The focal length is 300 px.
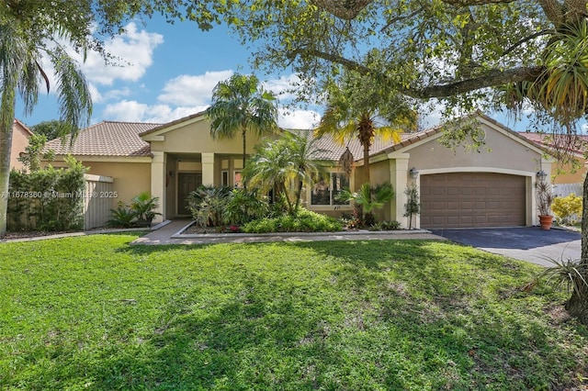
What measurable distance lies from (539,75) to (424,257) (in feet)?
15.9

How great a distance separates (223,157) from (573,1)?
1597 centimetres

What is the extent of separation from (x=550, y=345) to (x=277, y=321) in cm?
356

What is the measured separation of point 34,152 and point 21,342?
14710 millimetres

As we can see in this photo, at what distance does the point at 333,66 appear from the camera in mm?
7828

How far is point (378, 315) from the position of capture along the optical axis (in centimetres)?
460

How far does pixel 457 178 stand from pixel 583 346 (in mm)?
11902

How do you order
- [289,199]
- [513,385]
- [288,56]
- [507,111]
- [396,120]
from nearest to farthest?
1. [513,385]
2. [507,111]
3. [288,56]
4. [396,120]
5. [289,199]

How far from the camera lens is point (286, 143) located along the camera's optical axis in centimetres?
1298

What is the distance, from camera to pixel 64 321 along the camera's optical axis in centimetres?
425

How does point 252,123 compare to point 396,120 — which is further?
point 252,123

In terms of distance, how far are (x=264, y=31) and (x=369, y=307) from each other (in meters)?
6.60

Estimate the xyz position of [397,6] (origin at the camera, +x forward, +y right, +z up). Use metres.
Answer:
(7.09, 2.41, 4.40)

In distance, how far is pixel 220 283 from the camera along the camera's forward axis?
593cm

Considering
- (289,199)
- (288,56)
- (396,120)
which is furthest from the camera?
(289,199)

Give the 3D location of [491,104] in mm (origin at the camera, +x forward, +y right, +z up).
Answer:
(8469, 5506, 2542)

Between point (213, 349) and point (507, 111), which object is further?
point (507, 111)

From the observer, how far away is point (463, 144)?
14156 millimetres

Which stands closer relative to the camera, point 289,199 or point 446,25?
point 446,25

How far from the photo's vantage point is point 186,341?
3.76 metres

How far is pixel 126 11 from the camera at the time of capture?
5.82 meters

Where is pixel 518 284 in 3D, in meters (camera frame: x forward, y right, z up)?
(5.96, 4.39, -1.73)

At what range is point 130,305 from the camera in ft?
15.9
